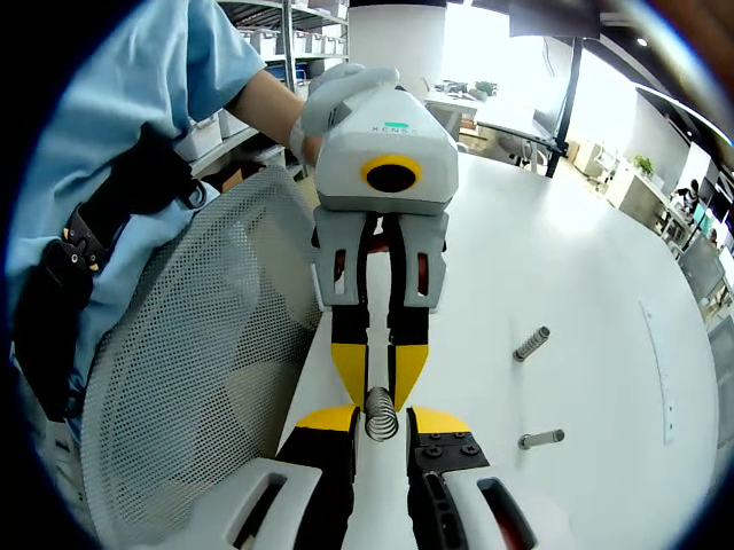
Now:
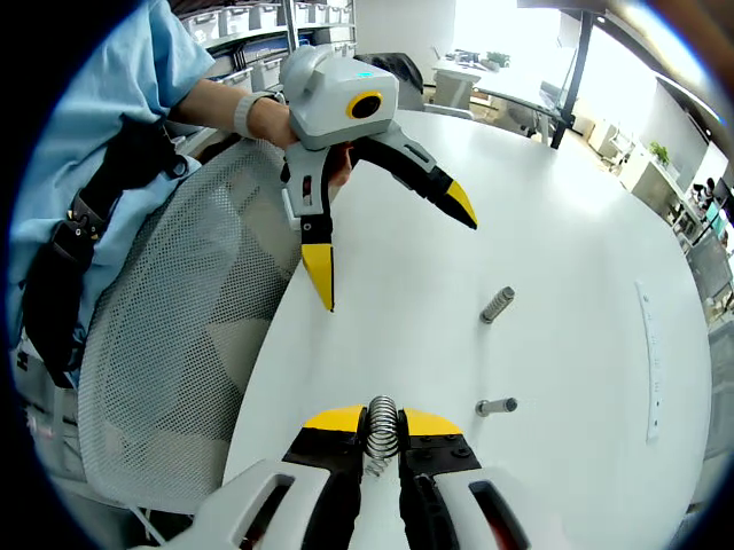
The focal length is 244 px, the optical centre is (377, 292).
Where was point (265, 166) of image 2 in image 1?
[287, 203]
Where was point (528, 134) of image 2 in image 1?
[518, 163]
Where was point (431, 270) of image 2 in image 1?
[464, 314]
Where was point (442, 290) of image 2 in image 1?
[476, 333]
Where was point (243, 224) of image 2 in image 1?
[264, 267]
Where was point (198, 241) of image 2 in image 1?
[216, 282]
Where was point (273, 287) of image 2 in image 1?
[297, 338]
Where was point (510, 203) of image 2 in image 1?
[525, 239]
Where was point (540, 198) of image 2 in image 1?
[550, 232]
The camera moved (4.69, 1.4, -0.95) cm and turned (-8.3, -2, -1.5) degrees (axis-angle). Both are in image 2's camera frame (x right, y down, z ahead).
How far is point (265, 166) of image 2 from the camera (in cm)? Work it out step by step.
In image 1: (287, 203)
Lens distortion: too large to triangulate
Depth ≈ 25.1 cm
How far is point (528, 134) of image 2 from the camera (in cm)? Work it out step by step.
In image 1: (518, 163)
Lens distortion: too large to triangulate
Depth ≈ 187.5 cm
